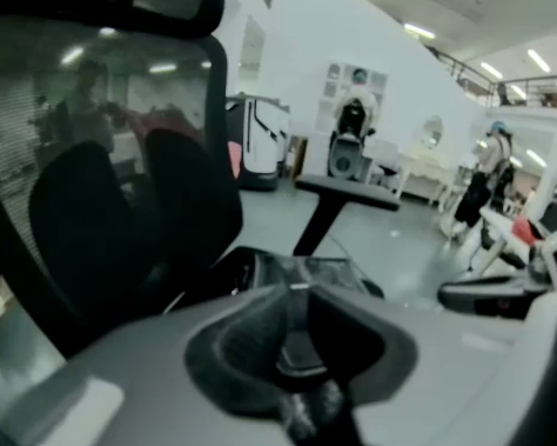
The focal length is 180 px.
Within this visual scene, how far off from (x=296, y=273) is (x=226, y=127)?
0.362m

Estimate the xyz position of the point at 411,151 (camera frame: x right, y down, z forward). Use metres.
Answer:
(2.218, -1.154, 2.312)

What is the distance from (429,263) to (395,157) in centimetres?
188.9

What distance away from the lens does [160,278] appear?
29.0 cm

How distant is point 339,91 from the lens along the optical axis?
2.081 metres

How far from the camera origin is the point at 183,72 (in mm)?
247

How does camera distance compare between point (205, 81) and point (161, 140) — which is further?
point (205, 81)

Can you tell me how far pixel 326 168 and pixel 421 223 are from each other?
1528 millimetres

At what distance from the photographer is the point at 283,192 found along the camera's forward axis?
2196mm

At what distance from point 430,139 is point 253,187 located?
3.015 meters

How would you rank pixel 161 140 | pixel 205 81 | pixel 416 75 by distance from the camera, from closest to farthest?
pixel 161 140 < pixel 205 81 < pixel 416 75

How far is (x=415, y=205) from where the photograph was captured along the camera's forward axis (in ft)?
7.914

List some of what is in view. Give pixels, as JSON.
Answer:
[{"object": "strap", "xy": [292, 351]}]

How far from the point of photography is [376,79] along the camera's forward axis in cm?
186.4

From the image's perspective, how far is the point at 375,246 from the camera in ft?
4.765

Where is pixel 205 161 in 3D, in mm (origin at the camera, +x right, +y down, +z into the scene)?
(-155, -124, 343)

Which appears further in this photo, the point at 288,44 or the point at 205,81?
the point at 288,44

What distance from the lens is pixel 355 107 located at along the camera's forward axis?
1.479 metres
